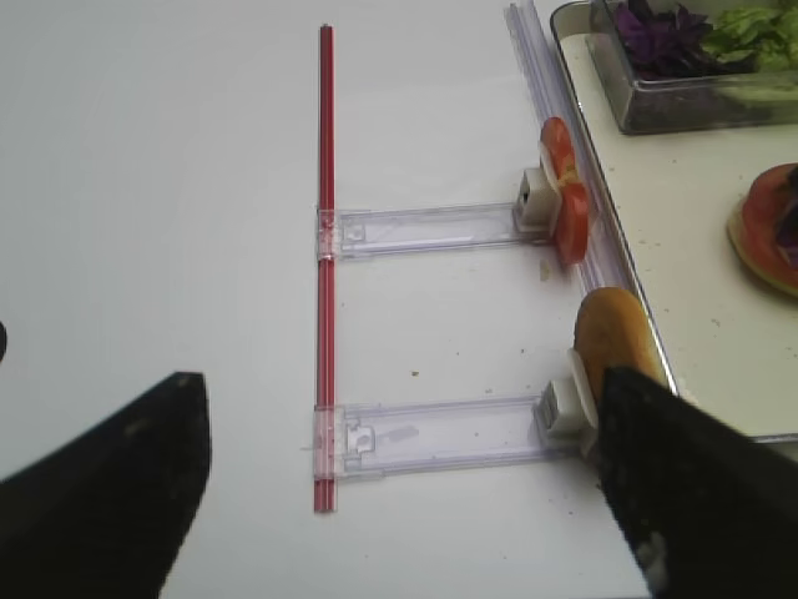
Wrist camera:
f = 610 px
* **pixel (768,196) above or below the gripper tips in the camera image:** above
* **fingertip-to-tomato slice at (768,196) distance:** 350 mm
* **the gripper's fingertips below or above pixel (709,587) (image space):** above
